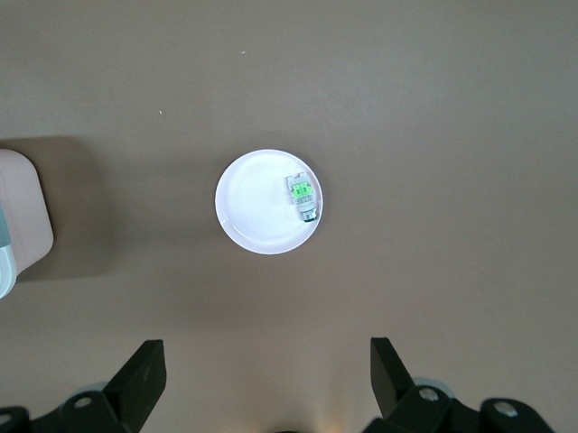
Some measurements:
Operator: How far would I have to move to get from the spot at pixel (163,33) to the spot at pixel (53,289) in a straight line in centimeters?
Robot: 51
Operator: How far does the spot at pixel (444,257) lie from the point of view of this shot in centimeters?
Robot: 65
Operator: Check if the spot at pixel (142,60) is closer to camera than the spot at pixel (500,270). (Y/N)
Robot: Y
